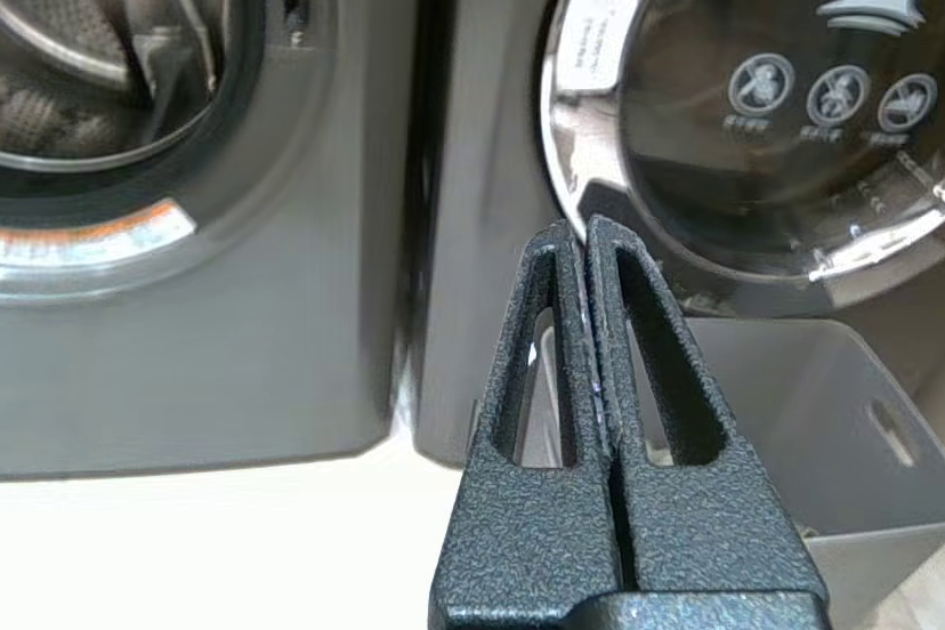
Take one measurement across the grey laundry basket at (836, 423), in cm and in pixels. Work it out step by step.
Physical size ≈ 28.0 cm
Endpoints: (787, 320), (908, 575)
Apparent size = √((908 - 787)² + (575 - 320)²) = 282 px
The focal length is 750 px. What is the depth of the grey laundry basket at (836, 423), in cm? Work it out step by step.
Distance from the camera = focal length × physical size / apparent size = 750 × 28.0 / 282 = 74.5 cm
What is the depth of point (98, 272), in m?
0.728
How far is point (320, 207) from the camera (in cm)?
72.7
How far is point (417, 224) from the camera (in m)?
0.801
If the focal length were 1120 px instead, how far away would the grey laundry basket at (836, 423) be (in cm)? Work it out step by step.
Distance from the camera = focal length × physical size / apparent size = 1120 × 28.0 / 282 = 111.2 cm
